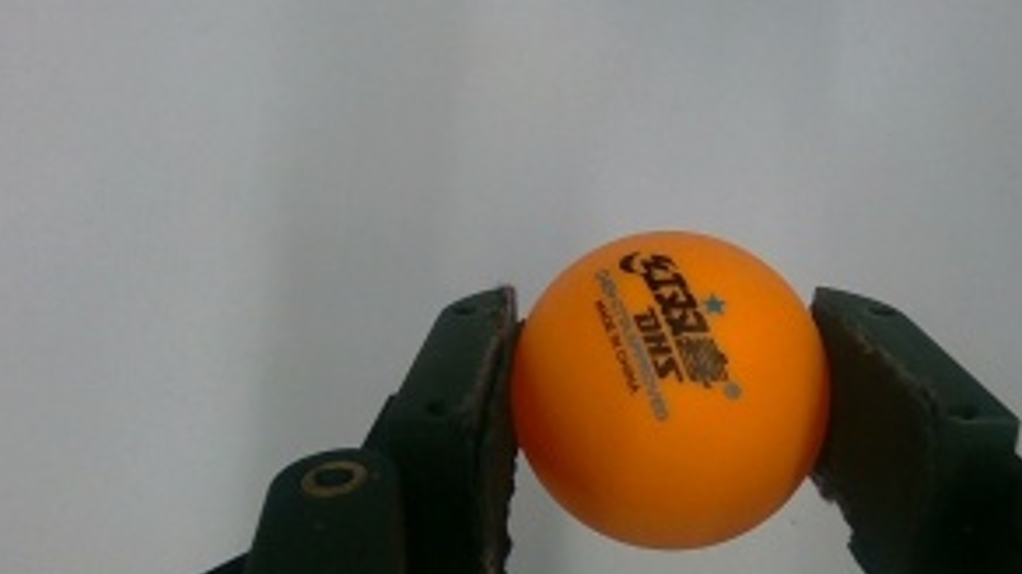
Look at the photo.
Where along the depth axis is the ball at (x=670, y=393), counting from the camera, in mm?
68 mm
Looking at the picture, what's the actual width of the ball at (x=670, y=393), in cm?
3.2 cm
